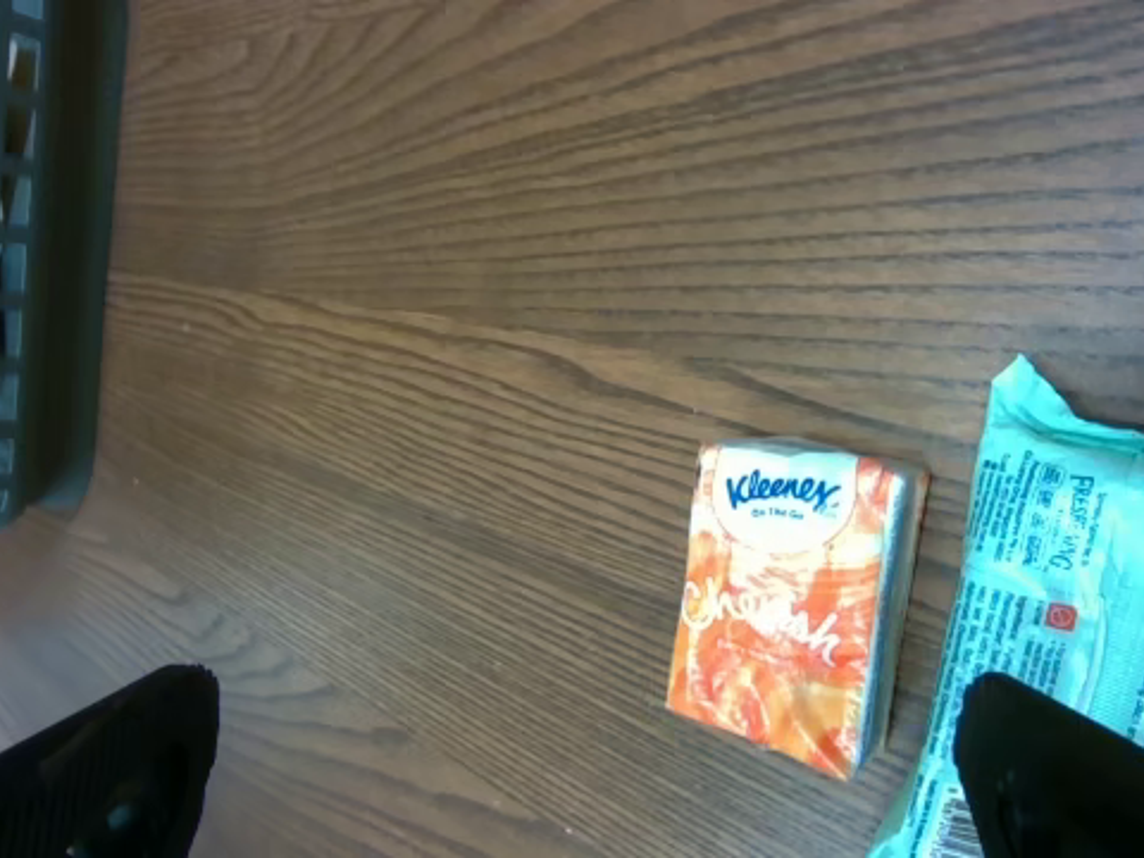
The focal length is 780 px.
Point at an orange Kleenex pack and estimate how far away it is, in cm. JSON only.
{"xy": [806, 511], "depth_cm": 18.0}
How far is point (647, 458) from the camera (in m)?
0.239
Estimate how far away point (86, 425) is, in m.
0.469
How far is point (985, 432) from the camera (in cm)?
18.3
